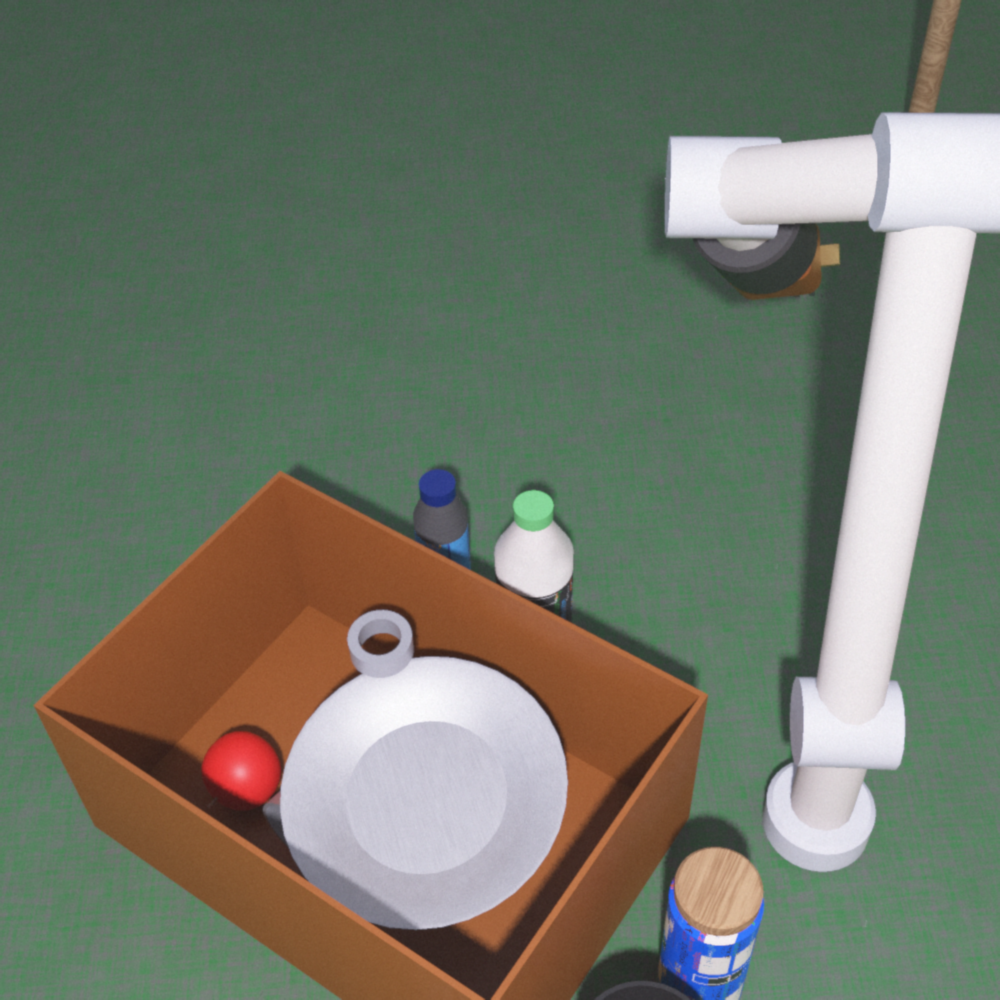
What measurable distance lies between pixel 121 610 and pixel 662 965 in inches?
22.13

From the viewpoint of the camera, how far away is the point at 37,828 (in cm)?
107.2

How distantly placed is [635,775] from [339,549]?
0.958 feet

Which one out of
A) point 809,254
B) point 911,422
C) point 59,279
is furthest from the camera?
point 59,279

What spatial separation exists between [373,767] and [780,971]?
324 mm

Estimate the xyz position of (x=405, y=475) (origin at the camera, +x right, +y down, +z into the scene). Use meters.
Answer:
(-0.090, -0.023, 1.309)

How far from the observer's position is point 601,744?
106.1cm

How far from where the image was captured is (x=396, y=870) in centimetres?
95.5

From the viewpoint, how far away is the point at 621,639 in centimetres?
117.7

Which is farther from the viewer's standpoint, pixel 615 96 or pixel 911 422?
pixel 615 96

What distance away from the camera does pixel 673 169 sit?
2.707 ft

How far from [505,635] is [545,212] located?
2.256ft

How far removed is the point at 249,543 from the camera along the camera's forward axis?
108.3 centimetres

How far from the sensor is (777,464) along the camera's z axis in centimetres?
130.6

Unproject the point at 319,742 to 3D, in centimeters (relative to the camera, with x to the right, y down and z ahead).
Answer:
(-13.1, 17.6, 100.2)

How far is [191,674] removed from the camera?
42.98 inches

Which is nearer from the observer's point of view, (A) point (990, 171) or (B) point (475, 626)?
(A) point (990, 171)
